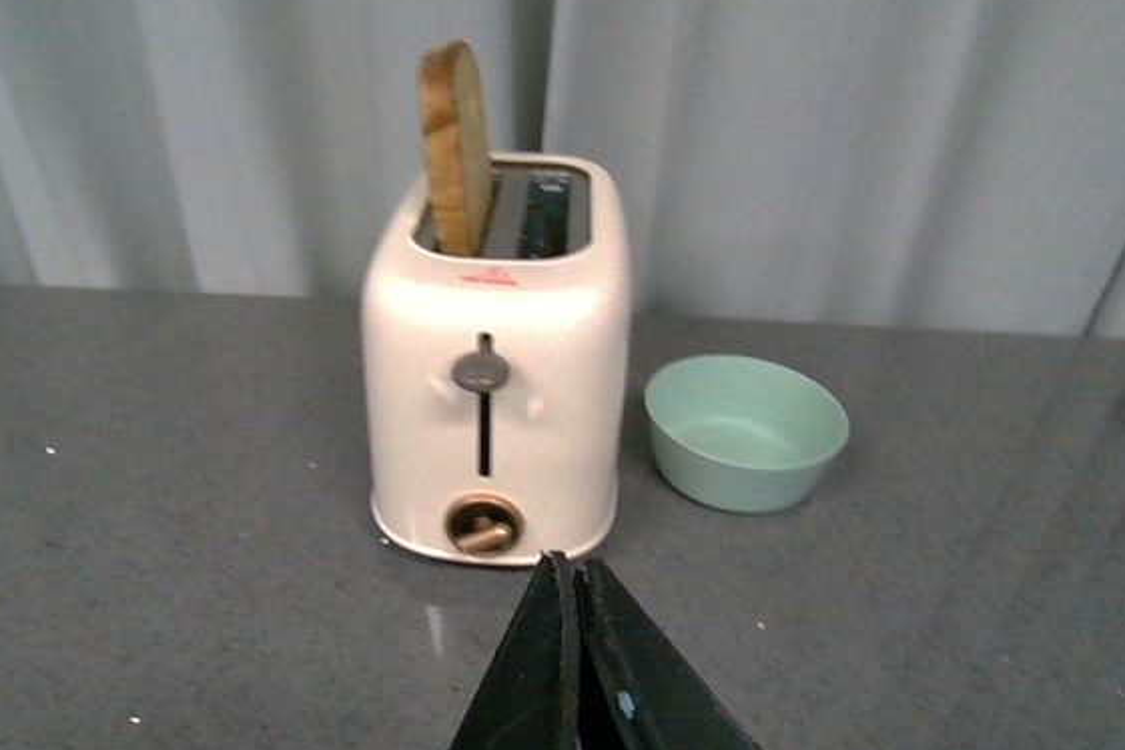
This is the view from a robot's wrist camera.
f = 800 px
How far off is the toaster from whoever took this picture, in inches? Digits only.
13.4
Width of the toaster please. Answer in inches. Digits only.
4.8
